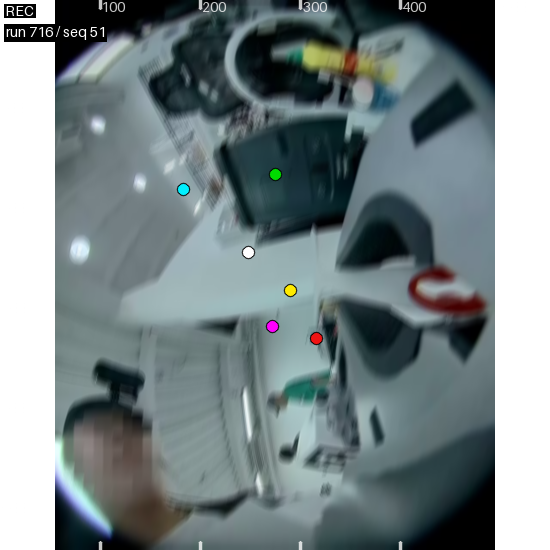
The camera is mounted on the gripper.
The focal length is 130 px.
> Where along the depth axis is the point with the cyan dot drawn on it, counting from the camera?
4.04 metres
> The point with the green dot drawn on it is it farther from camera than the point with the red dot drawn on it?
No
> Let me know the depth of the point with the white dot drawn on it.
0.61 metres
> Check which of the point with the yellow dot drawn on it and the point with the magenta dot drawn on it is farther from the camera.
The point with the magenta dot drawn on it
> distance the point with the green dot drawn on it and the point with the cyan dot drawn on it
6.03 metres
